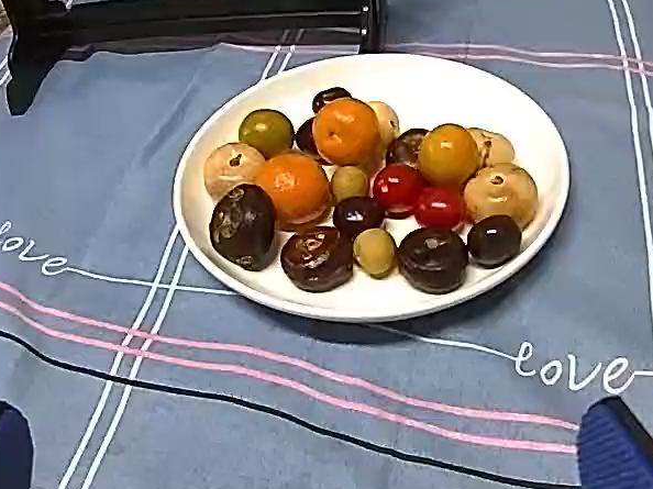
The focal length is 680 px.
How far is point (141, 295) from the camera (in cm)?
42.4
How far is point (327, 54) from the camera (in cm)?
59.8
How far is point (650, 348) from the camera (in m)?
0.331
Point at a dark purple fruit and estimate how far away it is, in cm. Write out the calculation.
Location: (241, 230)
Endpoints: (242, 185), (242, 266)
Apparent span = 266 − 185 = 81 px
Real span ≈ 4.9 cm
Distance = focal length × real span ÷ apparent span = 680 × 4.9 ÷ 81 = 41.1 cm
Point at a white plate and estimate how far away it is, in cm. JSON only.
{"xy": [430, 91], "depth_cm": 50.1}
